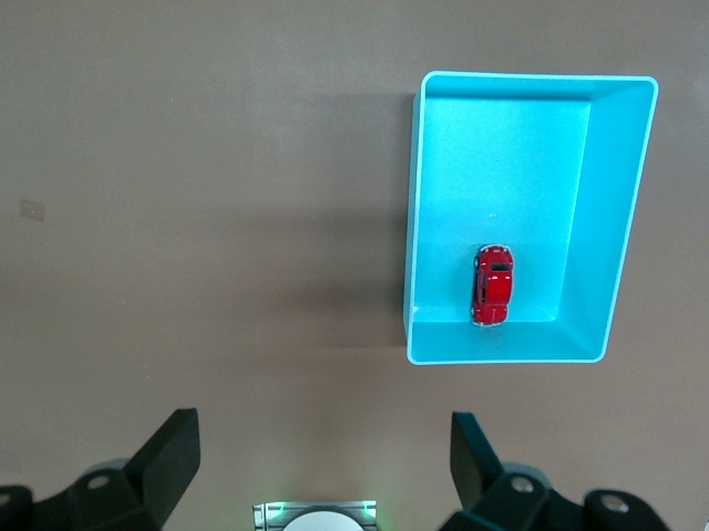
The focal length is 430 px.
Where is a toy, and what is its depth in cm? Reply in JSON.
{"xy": [493, 285], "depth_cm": 54.8}
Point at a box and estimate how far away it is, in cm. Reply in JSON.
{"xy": [412, 221], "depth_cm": 48.6}
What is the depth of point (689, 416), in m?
0.661
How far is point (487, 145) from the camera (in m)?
0.534
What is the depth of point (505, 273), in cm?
54.6
